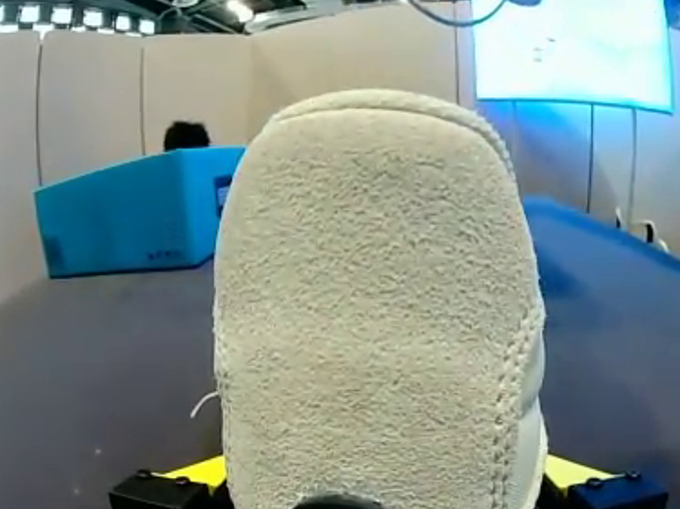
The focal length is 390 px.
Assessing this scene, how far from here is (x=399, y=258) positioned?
0.062m

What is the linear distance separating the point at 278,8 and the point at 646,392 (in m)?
5.855

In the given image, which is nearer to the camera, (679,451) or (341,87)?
(679,451)

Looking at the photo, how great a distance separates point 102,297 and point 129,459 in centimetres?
28.3

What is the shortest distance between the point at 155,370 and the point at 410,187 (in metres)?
0.218

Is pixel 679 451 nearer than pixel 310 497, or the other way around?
pixel 310 497

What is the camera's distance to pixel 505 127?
1.989m

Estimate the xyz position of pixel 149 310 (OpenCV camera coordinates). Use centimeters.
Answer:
(-17.6, 4.5, 31.9)

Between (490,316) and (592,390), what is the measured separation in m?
0.159

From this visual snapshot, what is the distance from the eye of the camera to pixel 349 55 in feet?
7.480

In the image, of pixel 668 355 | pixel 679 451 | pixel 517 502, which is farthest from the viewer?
pixel 668 355

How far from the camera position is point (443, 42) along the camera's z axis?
2.025 meters

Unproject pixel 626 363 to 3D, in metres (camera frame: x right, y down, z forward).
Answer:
(0.173, 0.061, 0.179)

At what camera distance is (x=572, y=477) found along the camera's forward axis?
7.0cm

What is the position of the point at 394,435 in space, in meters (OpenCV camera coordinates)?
(0.008, 0.030, 0.057)

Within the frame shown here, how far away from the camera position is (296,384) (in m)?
0.062

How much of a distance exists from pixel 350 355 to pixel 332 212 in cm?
2.4

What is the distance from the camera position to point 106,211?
0.434m

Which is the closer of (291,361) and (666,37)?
(291,361)

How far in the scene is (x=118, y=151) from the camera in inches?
83.39

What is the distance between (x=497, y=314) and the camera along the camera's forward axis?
0.060 m

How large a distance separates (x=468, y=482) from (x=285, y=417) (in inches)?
1.34

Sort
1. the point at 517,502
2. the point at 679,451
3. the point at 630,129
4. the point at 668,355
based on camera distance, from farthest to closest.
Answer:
the point at 630,129, the point at 668,355, the point at 679,451, the point at 517,502
